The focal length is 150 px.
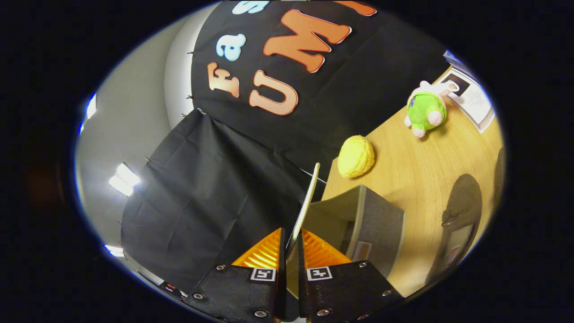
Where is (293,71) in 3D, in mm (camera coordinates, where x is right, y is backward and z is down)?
(13, -570, -532)

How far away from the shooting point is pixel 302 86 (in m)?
0.63

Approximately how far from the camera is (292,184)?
3.455 ft

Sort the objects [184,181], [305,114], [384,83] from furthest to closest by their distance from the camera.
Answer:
[184,181], [305,114], [384,83]

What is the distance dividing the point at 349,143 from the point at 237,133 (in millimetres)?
944

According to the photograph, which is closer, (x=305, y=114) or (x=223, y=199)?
(x=305, y=114)

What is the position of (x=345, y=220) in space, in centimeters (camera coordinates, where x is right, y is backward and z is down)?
(15.3, -36.9, 17.3)

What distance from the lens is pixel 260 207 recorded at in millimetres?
962

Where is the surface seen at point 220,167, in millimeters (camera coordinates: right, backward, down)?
(-534, -1021, -1)

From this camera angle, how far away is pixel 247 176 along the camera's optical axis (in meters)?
1.04

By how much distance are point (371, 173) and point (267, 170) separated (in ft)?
2.49

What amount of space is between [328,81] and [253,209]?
3.205 ft

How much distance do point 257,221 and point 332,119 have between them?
0.87 m

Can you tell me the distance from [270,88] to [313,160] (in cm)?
64.0

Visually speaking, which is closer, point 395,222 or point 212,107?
point 395,222

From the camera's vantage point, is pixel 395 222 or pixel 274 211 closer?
pixel 395 222

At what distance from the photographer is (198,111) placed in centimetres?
119.4

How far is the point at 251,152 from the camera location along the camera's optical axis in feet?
3.58

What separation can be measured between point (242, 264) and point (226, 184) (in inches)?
39.84

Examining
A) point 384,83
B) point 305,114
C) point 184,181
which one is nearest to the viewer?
point 384,83

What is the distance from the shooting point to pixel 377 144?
0.51 m

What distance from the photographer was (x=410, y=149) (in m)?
0.33

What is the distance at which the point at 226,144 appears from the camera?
1.10m
